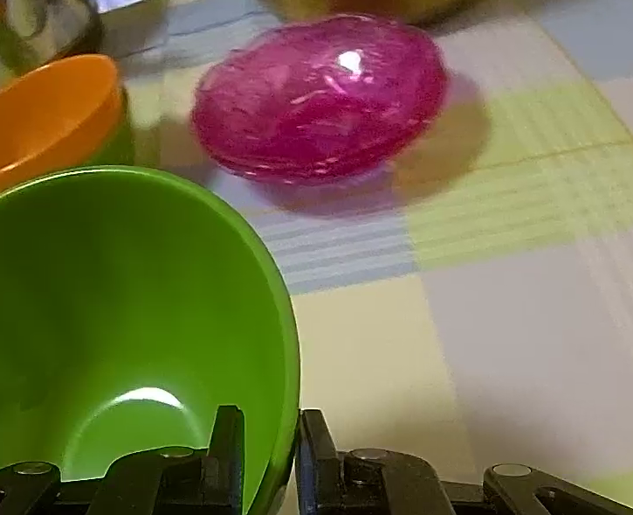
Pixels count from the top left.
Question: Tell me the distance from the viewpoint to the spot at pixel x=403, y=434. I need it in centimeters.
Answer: 32.2 cm.

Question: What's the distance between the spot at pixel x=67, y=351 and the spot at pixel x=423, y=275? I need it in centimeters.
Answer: 23.6 cm.

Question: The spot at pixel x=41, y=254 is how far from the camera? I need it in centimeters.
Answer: 19.0 cm.

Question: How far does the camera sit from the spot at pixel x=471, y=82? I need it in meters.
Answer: 0.497 m.

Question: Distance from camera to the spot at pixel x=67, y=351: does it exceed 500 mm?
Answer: No.

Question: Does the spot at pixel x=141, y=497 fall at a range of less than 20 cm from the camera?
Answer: Yes.

